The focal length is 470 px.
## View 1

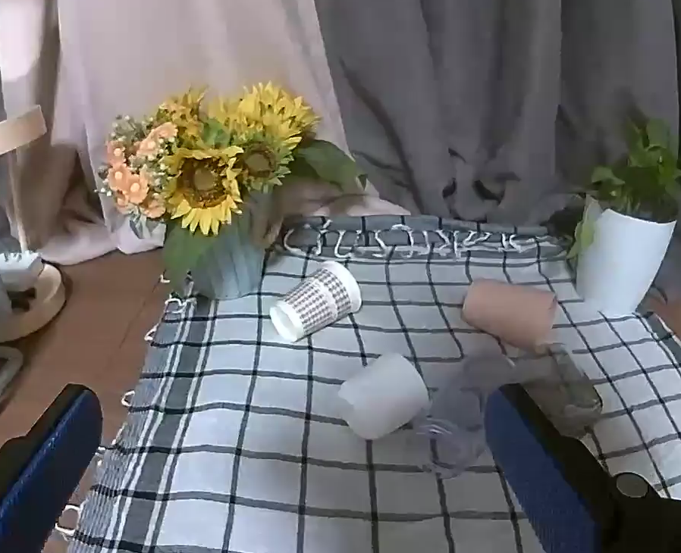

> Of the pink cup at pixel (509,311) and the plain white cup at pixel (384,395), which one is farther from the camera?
pink cup
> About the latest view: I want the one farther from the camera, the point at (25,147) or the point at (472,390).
point at (25,147)
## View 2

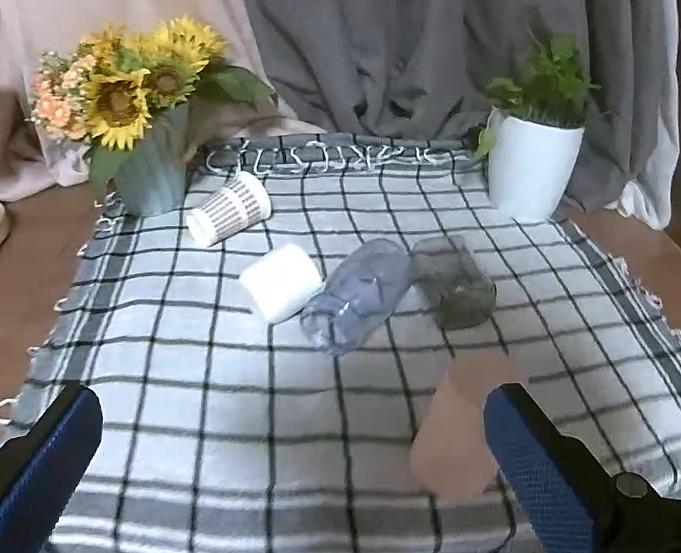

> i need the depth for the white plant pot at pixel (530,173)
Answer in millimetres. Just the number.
595
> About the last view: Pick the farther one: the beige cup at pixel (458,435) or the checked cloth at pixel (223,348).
checked cloth
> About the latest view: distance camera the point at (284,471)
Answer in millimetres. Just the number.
339
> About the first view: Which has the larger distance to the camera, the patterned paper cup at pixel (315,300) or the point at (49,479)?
patterned paper cup at pixel (315,300)
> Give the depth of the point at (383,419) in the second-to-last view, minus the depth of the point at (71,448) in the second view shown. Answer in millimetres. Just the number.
313
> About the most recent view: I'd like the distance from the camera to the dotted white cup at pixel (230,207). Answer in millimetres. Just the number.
560
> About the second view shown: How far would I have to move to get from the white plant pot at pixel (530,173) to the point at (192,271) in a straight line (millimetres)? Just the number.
461
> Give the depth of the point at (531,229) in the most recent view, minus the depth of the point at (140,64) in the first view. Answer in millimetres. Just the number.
85
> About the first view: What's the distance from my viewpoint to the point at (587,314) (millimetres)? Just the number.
587
